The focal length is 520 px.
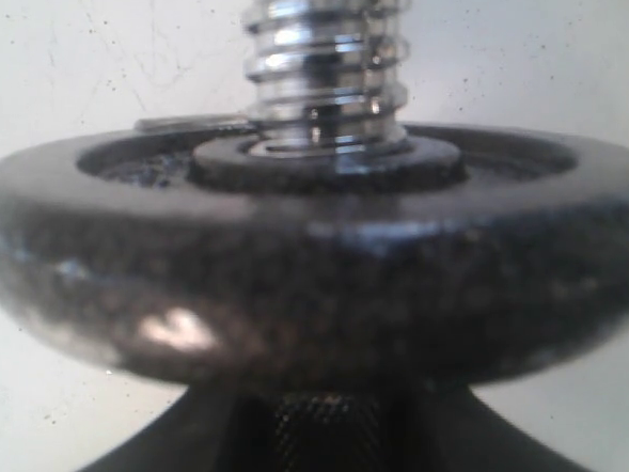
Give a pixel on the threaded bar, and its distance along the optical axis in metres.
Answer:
(323, 52), 0.083 metres

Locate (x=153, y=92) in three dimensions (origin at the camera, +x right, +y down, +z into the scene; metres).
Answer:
(-0.041, -0.036, 0.131)

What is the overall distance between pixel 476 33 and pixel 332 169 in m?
0.084

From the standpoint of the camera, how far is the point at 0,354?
149 mm

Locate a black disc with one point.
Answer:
[297,253]

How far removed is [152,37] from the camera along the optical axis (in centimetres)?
12.9

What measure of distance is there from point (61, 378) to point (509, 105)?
14.7 cm

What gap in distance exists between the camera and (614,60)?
0.485 ft

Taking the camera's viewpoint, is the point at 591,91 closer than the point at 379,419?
No

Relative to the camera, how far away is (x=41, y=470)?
0.502 feet

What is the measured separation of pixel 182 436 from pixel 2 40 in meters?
0.111

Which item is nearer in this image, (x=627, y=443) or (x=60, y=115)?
(x=60, y=115)

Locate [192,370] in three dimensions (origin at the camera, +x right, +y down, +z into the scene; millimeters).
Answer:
(-15, 16, 64)

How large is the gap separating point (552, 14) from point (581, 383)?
11.1 cm

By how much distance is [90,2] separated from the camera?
0.128 meters

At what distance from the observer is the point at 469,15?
141mm

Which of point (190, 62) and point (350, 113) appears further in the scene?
point (190, 62)

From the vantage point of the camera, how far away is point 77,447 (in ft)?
0.504

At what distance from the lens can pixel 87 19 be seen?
0.128m
